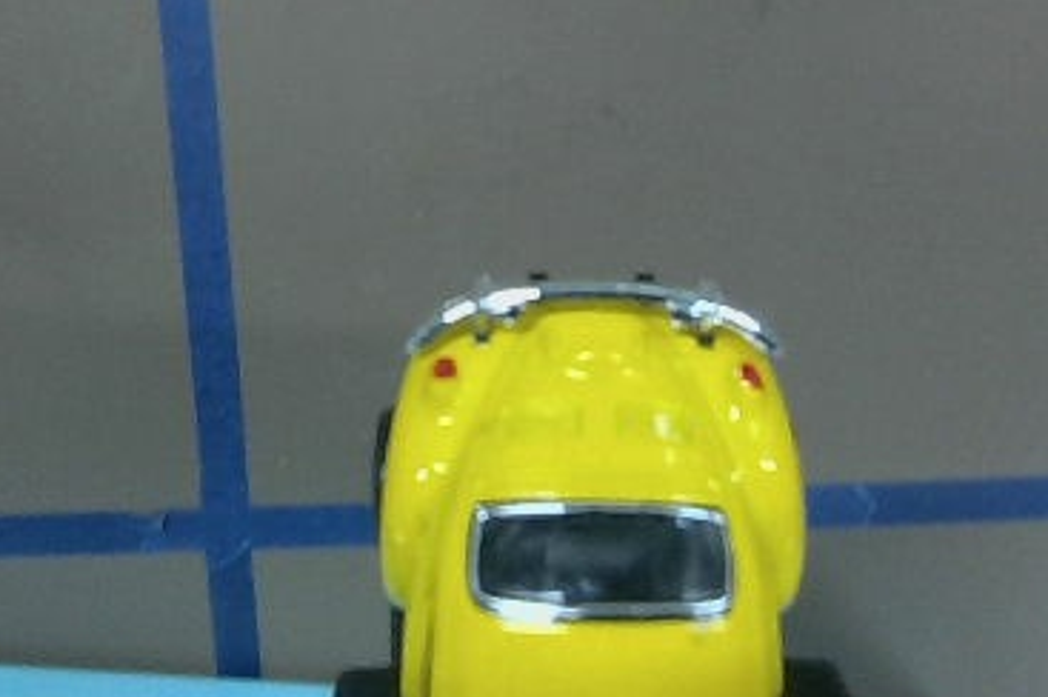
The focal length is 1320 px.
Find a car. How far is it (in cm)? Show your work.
Location: (589, 478)
Edges: (398, 614), (781, 614)
Apparent size = 781 - 398 = 383 px
Actual size ~ 4.2 cm
Depth = focal length * actual size / apparent size = 1320 * 4.2 / 383 = 14.5 cm
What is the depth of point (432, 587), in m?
0.15
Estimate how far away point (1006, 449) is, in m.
0.28
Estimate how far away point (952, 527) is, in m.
0.28
